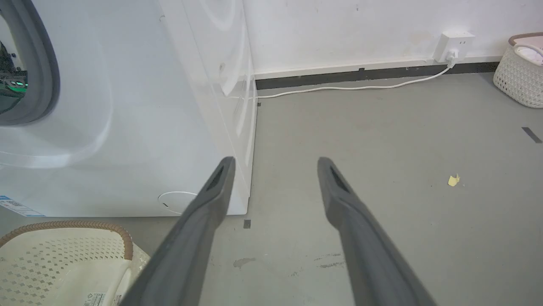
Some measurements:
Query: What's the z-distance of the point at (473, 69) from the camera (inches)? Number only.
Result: 29.2
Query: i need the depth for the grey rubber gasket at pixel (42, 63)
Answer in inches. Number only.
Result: 8.6
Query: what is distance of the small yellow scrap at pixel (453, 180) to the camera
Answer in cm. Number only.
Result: 49.5
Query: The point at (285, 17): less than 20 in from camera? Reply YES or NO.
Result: NO
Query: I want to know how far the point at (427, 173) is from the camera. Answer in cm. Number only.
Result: 51.6
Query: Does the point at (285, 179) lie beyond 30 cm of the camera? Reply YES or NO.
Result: YES
